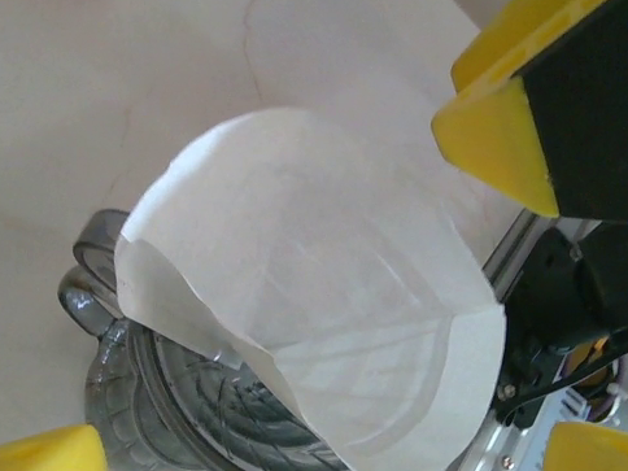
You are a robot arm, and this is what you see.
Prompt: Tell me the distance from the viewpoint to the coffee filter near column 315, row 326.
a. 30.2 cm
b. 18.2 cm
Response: b

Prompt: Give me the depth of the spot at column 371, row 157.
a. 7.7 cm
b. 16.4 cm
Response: b

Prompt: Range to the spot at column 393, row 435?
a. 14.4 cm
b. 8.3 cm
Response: a

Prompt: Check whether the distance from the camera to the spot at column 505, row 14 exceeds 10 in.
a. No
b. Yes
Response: a

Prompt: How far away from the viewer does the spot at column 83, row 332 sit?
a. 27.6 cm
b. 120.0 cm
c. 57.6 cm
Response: a

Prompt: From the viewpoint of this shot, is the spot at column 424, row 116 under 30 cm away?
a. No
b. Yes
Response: a

